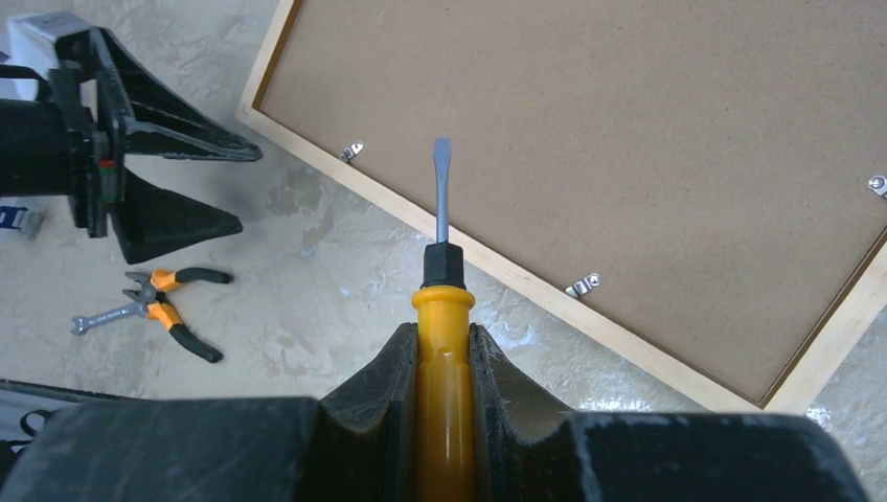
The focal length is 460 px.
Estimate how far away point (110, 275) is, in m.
0.47
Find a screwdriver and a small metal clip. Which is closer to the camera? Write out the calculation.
Screwdriver: at (441, 300), depth ≈ 13.1 cm
Small metal clip: at (589, 282), depth ≈ 27.4 cm
Comparison: 13.1 < 27.4
Closer to the camera: screwdriver
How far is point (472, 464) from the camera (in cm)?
10.2
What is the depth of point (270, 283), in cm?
38.5
